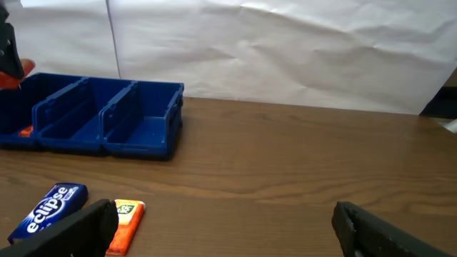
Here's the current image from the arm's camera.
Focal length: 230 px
<question>How far is the fingertip position from the blue pack located at [62, 202]? Answer in inches.</question>
<answer>10.2 in.</answer>
<question>How far is the fingertip position from the orange box located at [131, 207]? Answer in inches.</question>
<answer>8.7 in.</answer>
